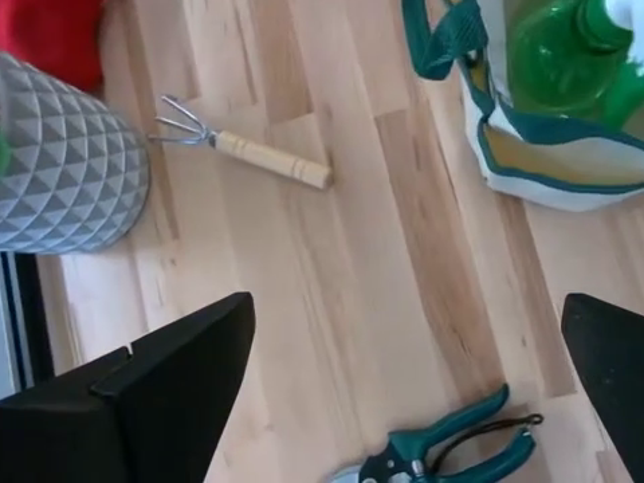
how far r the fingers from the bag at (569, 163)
around 13.9 cm
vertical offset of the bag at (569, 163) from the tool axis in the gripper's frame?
up 2.3 cm
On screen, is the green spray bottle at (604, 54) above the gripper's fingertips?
yes
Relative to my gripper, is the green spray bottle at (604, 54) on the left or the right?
right
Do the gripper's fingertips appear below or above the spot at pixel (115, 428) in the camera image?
above
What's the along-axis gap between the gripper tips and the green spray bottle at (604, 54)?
around 15.7 cm
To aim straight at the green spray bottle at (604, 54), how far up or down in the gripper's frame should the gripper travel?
up 7.3 cm
